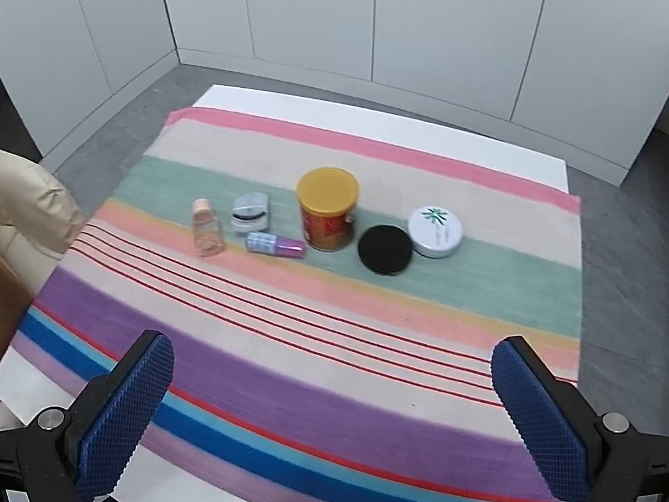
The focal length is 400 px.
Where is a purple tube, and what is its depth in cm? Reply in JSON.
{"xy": [276, 244], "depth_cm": 37.8}
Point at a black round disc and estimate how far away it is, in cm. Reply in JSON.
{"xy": [386, 250], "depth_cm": 38.1}
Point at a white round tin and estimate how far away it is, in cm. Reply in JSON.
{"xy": [434, 232], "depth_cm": 38.2}
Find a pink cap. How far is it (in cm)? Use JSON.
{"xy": [202, 205], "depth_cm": 40.4}
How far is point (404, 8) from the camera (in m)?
1.000
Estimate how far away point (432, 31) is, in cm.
101.7
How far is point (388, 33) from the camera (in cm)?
108.7
